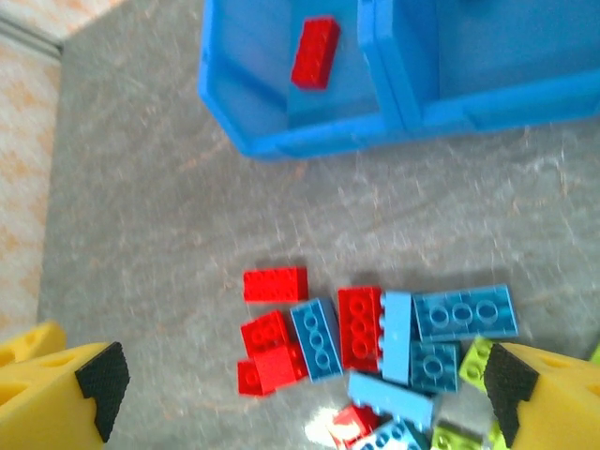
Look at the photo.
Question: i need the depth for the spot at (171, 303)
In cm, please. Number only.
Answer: 44.8

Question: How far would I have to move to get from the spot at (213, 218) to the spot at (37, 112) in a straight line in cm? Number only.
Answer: 55.8

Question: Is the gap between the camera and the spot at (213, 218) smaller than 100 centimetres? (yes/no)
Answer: Yes.

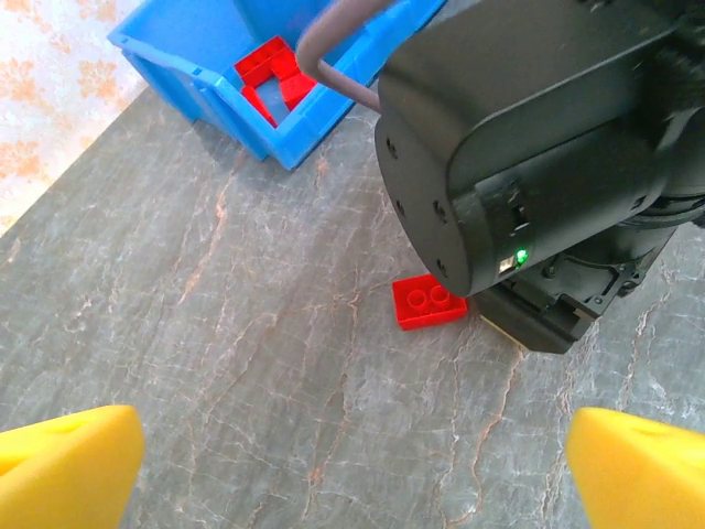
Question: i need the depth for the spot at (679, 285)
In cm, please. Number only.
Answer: 27.1

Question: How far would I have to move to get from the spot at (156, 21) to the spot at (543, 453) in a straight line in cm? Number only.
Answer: 53.4

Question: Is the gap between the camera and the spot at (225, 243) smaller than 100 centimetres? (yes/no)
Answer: Yes.

